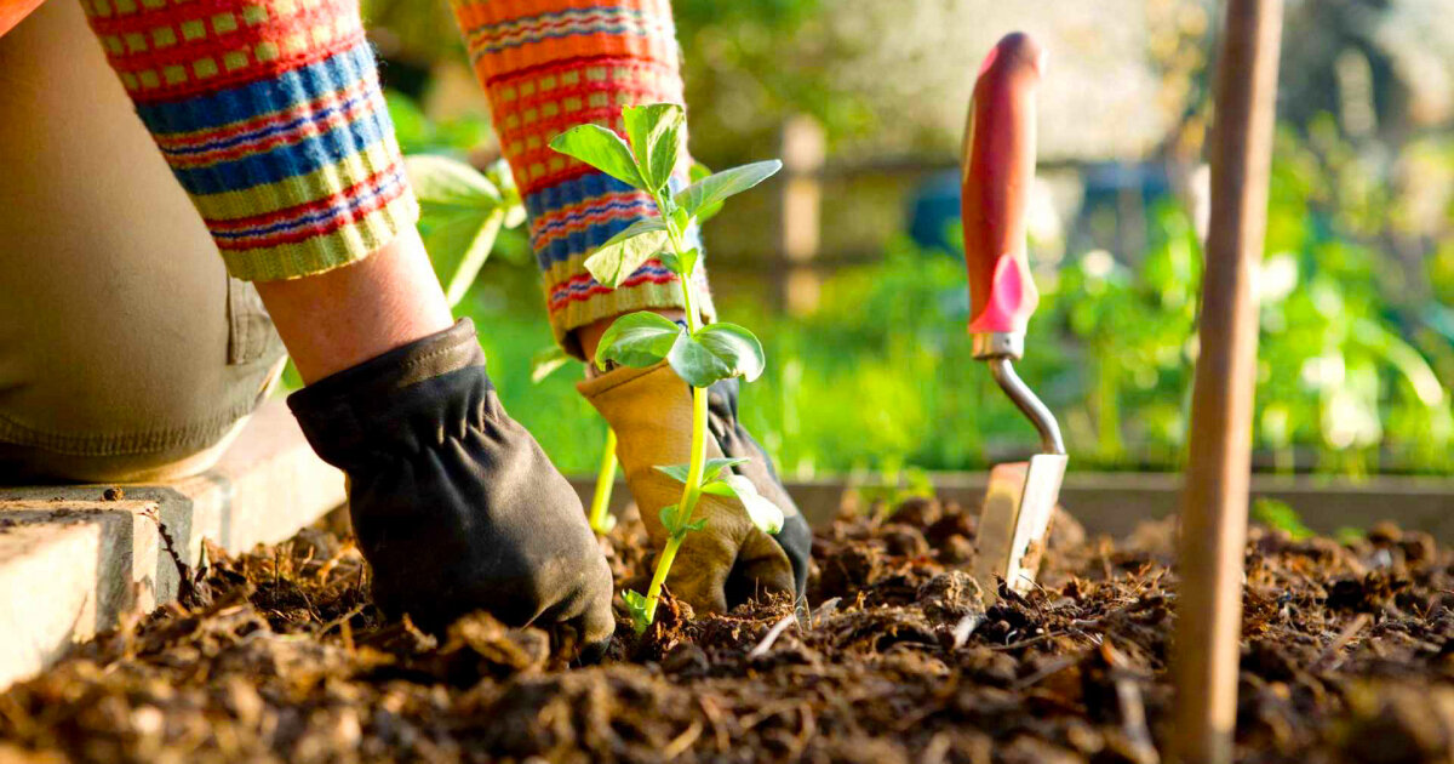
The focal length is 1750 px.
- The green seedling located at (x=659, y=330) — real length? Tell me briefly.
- 21.9 centimetres end to end.
